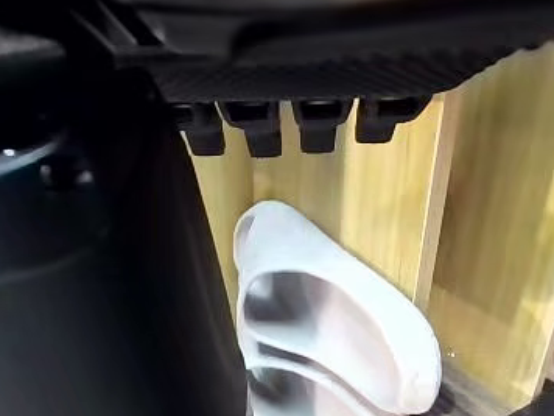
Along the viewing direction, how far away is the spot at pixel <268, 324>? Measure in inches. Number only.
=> 14.3
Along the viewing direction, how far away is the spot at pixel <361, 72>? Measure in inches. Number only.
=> 2.6
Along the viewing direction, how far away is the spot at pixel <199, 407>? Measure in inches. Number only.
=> 2.5
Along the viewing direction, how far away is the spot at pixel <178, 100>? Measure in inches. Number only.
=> 2.9
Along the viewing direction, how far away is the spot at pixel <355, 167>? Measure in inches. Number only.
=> 12.8
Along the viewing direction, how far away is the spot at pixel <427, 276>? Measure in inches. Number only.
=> 11.4
